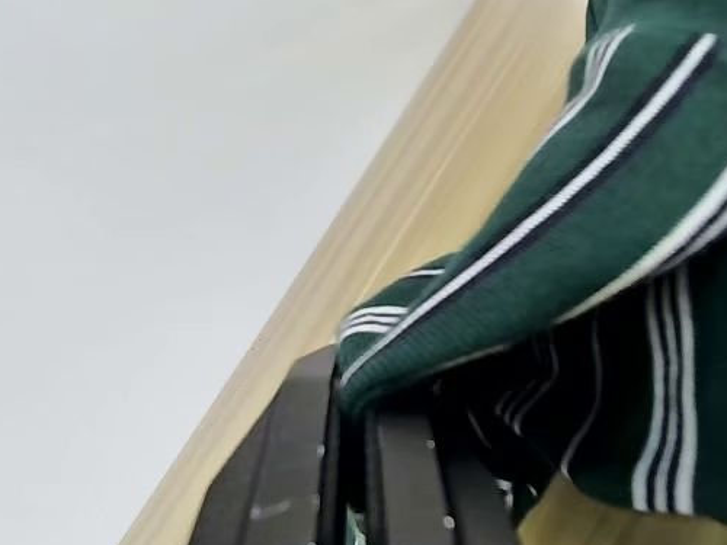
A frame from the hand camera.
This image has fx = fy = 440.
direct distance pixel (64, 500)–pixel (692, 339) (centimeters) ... 67.7
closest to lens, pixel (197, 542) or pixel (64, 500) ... pixel (197, 542)
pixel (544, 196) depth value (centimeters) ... 6.1
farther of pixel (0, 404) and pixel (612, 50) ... pixel (0, 404)
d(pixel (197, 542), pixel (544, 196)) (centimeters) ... 6.1
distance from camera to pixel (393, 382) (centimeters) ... 6.2
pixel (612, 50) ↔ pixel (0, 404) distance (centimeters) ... 66.1
